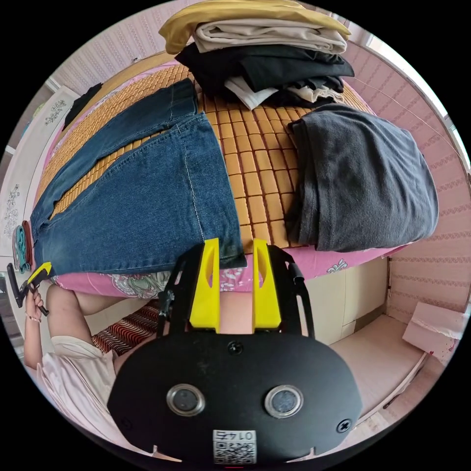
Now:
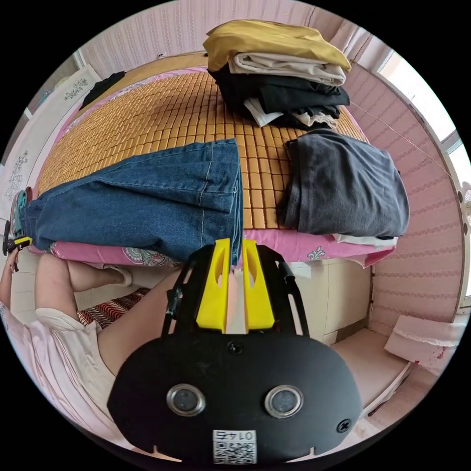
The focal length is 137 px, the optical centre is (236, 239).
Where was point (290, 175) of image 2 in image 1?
[300, 170]
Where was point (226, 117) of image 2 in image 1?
[206, 105]
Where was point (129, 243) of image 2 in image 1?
moved
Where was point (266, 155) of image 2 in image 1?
[264, 146]
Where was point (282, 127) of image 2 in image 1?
[279, 106]
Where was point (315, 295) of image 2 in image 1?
[332, 288]
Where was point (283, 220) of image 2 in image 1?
[296, 236]
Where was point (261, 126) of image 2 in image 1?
[252, 109]
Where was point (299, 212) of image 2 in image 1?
[318, 225]
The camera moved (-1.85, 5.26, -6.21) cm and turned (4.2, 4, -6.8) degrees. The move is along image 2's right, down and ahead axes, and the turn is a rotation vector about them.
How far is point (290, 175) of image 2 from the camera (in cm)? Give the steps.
Same point in image 1: (300, 170)
Lens distortion: too large to triangulate
Depth ≈ 25.2 cm
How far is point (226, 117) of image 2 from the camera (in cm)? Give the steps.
Same point in image 1: (206, 105)
Lens distortion: too large to triangulate
Depth ≈ 28.0 cm
